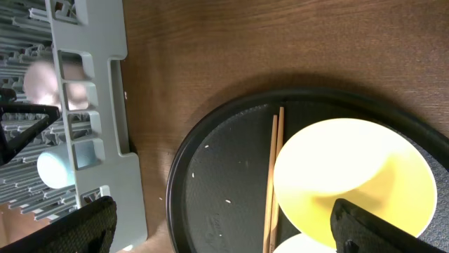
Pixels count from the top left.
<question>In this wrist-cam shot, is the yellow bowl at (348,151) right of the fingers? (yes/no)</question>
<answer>Yes</answer>
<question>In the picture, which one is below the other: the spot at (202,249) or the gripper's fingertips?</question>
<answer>The spot at (202,249)</answer>
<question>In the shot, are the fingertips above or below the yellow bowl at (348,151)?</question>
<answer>Below</answer>
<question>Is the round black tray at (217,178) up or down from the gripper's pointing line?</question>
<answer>Down</answer>
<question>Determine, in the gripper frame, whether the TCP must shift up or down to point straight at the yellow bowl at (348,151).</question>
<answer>Down</answer>
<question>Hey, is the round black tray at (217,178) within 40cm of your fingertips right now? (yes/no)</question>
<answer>Yes</answer>
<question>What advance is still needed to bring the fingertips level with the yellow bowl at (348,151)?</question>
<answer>11.5cm</answer>
